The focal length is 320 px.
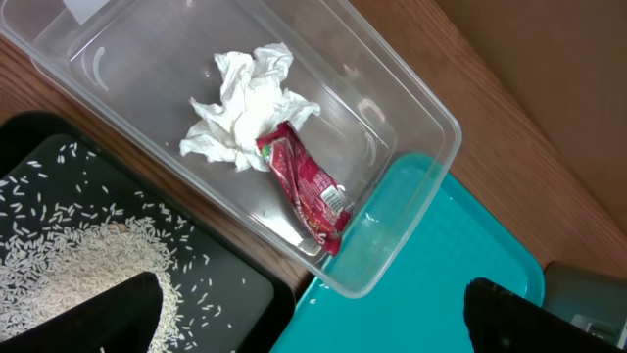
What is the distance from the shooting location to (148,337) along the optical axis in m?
0.088

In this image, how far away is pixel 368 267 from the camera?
10.39 inches

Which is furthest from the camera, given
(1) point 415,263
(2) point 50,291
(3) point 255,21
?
(1) point 415,263

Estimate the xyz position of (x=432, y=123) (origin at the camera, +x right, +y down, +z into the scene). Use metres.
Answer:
(0.112, -0.052, 0.301)

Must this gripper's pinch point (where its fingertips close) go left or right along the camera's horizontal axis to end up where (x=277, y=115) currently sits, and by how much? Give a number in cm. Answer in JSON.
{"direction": "left", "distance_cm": 3.3}

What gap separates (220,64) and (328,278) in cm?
20.7

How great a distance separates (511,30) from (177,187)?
1.443 ft

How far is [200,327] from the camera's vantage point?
0.297m

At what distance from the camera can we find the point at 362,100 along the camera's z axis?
0.361m

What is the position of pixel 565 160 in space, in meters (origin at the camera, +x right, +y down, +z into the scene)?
(0.398, -0.028, 0.499)

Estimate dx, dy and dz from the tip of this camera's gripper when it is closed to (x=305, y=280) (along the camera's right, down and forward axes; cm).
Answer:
(-0.9, 7.6, 24.2)

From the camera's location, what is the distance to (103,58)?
11.03 inches

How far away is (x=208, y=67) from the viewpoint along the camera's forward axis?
313 millimetres

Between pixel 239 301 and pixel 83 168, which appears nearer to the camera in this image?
pixel 83 168

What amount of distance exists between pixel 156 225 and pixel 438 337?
351mm

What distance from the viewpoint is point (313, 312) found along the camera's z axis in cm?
33.6

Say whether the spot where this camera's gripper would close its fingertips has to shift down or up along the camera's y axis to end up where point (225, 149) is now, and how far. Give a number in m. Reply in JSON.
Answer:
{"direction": "up", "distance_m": 0.059}

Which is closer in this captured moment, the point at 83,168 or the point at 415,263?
the point at 83,168

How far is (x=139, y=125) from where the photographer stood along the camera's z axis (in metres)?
0.286

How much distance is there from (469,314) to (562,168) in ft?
1.763

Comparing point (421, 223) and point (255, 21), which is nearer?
point (255, 21)

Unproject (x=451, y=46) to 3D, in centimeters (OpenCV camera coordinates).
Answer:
(18.7, -18.0, 43.3)

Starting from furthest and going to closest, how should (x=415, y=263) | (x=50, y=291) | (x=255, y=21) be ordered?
(x=415, y=263) > (x=255, y=21) > (x=50, y=291)

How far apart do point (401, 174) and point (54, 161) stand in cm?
33.8

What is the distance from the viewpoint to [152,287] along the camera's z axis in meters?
0.090

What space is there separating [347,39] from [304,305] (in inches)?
10.48

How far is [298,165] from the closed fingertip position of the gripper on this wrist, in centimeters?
20.3
